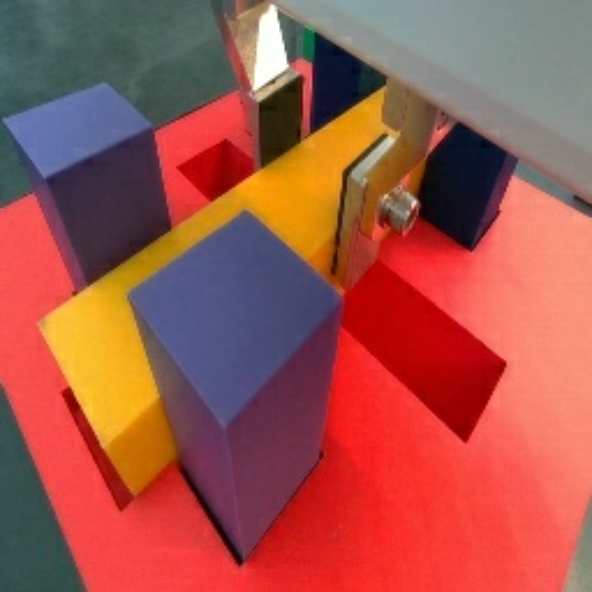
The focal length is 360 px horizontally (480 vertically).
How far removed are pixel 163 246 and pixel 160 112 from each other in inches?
9.01

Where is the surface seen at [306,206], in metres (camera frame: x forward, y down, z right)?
(0.129, -0.024, 0.006)

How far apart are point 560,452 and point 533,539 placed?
0.088 ft

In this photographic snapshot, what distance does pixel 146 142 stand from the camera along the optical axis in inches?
4.10

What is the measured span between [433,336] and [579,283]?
6.6 cm

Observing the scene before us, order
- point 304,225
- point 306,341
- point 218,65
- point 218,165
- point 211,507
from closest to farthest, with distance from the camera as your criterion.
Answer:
point 306,341 < point 211,507 < point 304,225 < point 218,165 < point 218,65

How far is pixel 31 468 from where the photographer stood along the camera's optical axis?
0.523 feet

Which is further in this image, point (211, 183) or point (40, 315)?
point (211, 183)

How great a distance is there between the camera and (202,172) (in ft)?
0.679

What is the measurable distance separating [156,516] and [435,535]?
0.078 meters

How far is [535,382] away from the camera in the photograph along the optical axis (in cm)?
12.7

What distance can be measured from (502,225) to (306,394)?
145mm

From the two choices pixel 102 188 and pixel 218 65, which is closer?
pixel 102 188

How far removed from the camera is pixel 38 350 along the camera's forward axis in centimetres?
12.8

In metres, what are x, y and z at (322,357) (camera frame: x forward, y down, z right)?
(0.076, 0.009, 0.007)

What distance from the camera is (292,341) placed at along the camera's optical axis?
67 mm

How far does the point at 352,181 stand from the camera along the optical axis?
0.349ft

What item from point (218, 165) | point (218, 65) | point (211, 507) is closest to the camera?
point (211, 507)

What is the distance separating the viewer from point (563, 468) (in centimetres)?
11.1

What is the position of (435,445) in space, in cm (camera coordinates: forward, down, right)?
(11.4, 3.5, 4.7)

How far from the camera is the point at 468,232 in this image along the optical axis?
0.525ft

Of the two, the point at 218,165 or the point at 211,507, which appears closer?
the point at 211,507

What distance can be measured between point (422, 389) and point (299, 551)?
0.308 feet
